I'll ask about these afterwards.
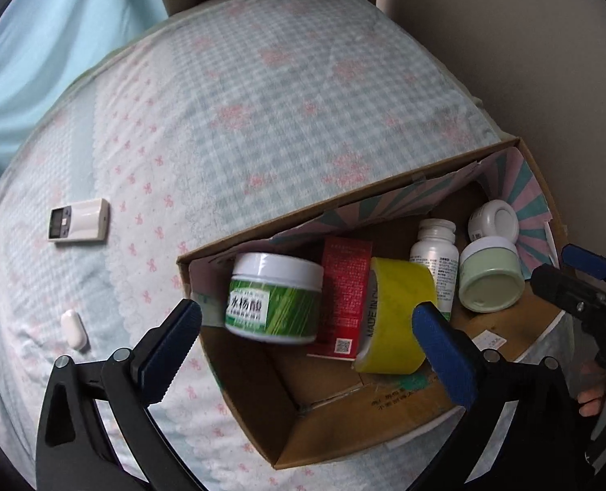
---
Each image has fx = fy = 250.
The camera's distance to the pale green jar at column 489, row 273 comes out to 17.8 cm.
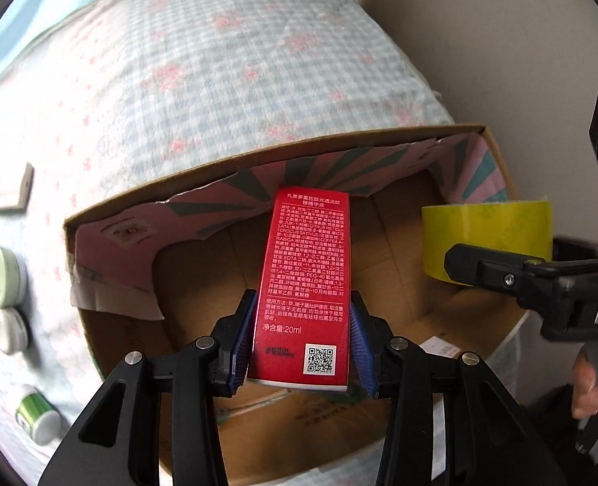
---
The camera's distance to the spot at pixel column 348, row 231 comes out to 12.3 cm.
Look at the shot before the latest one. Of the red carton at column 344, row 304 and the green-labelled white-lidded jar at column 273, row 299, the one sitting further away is the red carton.
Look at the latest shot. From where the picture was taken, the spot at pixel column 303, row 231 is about 12.0 cm away.
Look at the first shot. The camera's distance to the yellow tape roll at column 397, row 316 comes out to 15.1 cm.
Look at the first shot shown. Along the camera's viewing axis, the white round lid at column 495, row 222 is 19.3 cm out.
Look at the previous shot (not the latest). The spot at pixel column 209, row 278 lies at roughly 17.4 cm from the camera.
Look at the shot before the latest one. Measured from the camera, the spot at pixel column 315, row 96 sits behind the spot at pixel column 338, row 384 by 5.0 cm.
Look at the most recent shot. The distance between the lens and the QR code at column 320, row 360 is 9.2 cm.
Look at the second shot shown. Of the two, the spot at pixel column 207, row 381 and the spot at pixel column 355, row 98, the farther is the spot at pixel column 355, row 98.
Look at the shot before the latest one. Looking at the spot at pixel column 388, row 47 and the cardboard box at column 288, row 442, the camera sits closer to the cardboard box at column 288, row 442.
